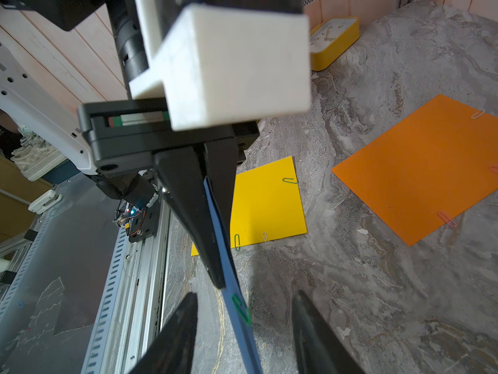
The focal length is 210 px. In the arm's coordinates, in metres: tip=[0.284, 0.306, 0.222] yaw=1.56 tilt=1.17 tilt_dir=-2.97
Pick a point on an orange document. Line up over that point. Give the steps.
Orange document: at (452, 152)
Spot straight below the gripper: (315, 340)
Gap right in the image ~ 0.229 m
Gap up in the image ~ 0.200 m
Image right, in the arm's axes = (cos(yaw), sin(yaw)) = (cos(1.56), sin(1.56)) = (0.011, 1.000)
Image up, in the arm's axes = (-sin(yaw), cos(yaw)) = (-1.000, 0.011)
Move = gap right * image right + gap up * image up = 0.229 * (0.011, 1.000) + 0.200 * (-1.000, 0.011) = (-0.197, 0.231) m
New position = tip + move = (0.284, 0.306) + (-0.197, 0.231) = (0.087, 0.537) m
Length of the move = sqrt((-0.197)**2 + 0.231**2) = 0.304 m
Lined up to begin with (within 0.02 m)? 0.304 >= 0.02, so no
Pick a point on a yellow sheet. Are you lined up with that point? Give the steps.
Yellow sheet: at (267, 211)
Spot straight below the gripper: (315, 340)
Gap right in the image ~ -0.049 m
Gap up in the image ~ 0.176 m
Image right, in the arm's axes = (cos(yaw), sin(yaw)) = (cos(1.56), sin(1.56)) = (0.011, 1.000)
Image up, in the arm's axes = (-sin(yaw), cos(yaw)) = (-1.000, 0.011)
Move = gap right * image right + gap up * image up = -0.049 * (0.011, 1.000) + 0.176 * (-1.000, 0.011) = (-0.177, -0.047) m
New position = tip + move = (0.284, 0.306) + (-0.177, -0.047) = (0.107, 0.259) m
Length of the move = sqrt((-0.177)**2 + (-0.047)**2) = 0.183 m
Lined up (within 0.02 m)? 0.183 >= 0.02, so no
